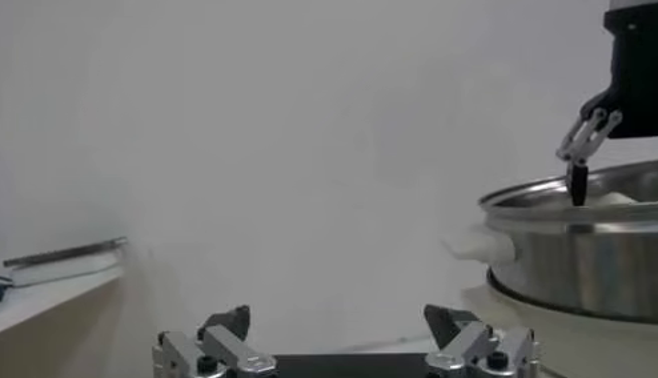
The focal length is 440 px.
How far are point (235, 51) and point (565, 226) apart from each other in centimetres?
51.3

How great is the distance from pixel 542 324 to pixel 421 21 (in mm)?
469

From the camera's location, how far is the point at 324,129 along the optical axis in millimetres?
648

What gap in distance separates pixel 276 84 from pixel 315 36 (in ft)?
0.29

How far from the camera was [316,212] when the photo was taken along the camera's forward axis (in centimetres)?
65.4

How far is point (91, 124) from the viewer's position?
0.65 m

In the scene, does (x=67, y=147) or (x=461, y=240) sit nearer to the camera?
(x=461, y=240)

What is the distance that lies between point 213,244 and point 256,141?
0.549 feet

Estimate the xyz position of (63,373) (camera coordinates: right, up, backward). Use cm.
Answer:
(-42.1, -29.1, -66.1)

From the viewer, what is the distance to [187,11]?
0.64m

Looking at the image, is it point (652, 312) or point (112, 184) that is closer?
point (652, 312)

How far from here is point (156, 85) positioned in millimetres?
646

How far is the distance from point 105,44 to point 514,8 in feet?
1.96

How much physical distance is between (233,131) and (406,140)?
0.26 metres

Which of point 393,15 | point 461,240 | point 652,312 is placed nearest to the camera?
point 652,312

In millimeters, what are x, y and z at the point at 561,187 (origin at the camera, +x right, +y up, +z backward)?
(248, 2, -473)

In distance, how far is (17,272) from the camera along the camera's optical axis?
1.917 ft

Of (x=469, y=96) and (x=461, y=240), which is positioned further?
(x=469, y=96)

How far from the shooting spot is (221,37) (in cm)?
64.3

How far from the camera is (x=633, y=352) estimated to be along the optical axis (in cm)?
26.9

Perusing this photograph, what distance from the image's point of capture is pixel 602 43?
0.64m

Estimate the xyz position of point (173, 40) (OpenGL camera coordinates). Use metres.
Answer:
(-0.228, 0.217, -0.643)

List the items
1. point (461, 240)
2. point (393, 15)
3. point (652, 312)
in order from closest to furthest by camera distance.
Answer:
1. point (652, 312)
2. point (461, 240)
3. point (393, 15)
